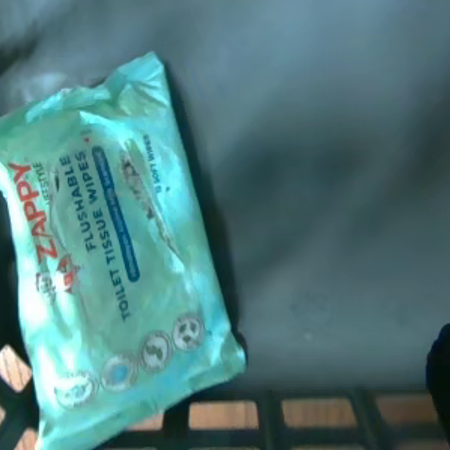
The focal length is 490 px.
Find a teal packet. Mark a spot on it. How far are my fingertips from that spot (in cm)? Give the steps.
Where the fingertips would meet: pixel (186, 353), depth ≈ 9.5 cm
Teal packet: pixel (125, 328), depth ≈ 17.2 cm
Ahead = object depth − fingertip depth = 17.2 − 9.5 = 7.7 cm
Right of the fingertips ≈ -2.2 cm
Down from the fingertips ≈ 1.8 cm
Straight-line distance = √(ahead² + right² + down²) = √(7.7² + (-2.2)² + 1.8²) = 8.2 cm
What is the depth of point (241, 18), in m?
0.182
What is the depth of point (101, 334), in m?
0.167
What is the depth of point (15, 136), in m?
0.157
